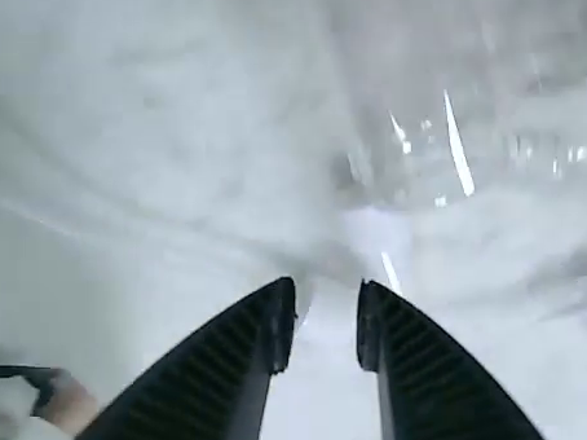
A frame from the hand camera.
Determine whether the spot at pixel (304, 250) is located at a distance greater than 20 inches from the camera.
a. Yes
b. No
b. No
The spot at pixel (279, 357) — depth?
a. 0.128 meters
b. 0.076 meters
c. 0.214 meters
a. 0.128 meters
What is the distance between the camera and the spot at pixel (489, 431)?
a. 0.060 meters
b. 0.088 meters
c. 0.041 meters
b. 0.088 meters
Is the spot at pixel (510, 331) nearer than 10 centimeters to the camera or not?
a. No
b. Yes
a. No
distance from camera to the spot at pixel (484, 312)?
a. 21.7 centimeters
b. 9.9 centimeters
a. 21.7 centimeters
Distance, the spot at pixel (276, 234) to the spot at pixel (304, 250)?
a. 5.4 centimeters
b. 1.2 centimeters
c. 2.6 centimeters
b. 1.2 centimeters
